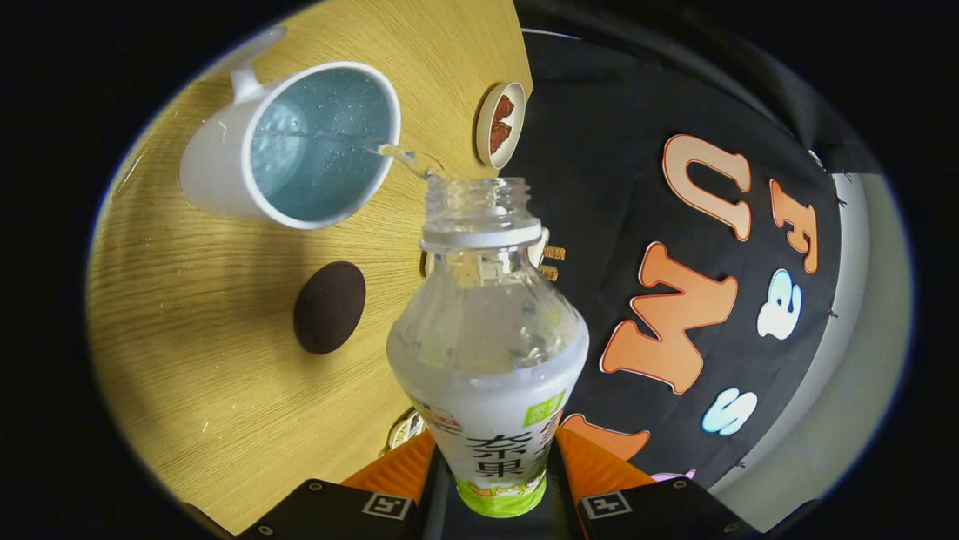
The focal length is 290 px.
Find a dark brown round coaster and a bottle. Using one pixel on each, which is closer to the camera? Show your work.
Dark brown round coaster: at (331, 298), depth ≈ 26.1 cm
Bottle: at (489, 333), depth ≈ 7.1 cm
Depths: 7.1 < 26.1
Closer to the camera: bottle
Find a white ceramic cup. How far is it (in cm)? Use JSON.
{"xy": [277, 178], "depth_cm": 11.5}
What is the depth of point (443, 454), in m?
0.10
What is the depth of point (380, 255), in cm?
32.7
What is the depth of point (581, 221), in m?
0.61
